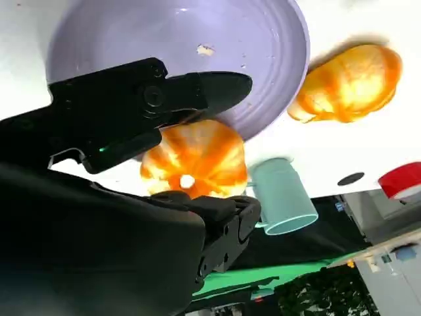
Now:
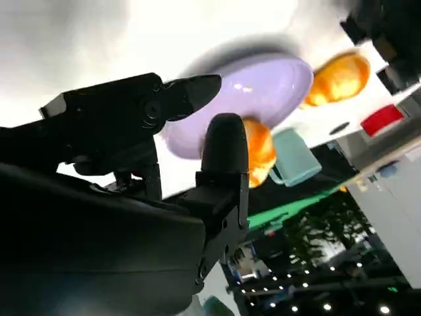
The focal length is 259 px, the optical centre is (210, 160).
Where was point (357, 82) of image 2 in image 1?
[381, 82]
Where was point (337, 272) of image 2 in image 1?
out of view
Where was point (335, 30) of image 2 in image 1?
out of view
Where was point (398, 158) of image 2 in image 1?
[418, 241]
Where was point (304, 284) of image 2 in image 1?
out of view
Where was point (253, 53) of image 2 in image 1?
out of view
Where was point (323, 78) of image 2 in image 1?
[329, 68]
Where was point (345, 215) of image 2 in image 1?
[350, 296]
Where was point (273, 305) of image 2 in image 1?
out of view
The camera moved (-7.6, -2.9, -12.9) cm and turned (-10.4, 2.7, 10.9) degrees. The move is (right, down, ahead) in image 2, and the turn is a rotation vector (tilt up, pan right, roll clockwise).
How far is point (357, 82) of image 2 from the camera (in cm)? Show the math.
Same point in image 1: (381, 82)
Lens distortion: small
With the camera's turn undone = (381, 82) rotated by (10.4, -2.7, -10.9) degrees = (355, -2)
Shift in y = -2 − 82 = -84 px
Pixels from centre = -2 − 160 = -162 px
Depth = (focal length × move down − pixels from centre × move ahead) ÷ shift = (259 × (-2.9) − (-162) × (-12.9)) ÷ (-84) = (-751.1 − 2089.8) ÷ (-84) = -2840.9 ÷ (-84) = 33.8 cm
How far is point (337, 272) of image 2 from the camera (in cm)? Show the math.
Same point in image 1: out of view, so can't triangulate
Estimated depth ≈ 399.2 cm
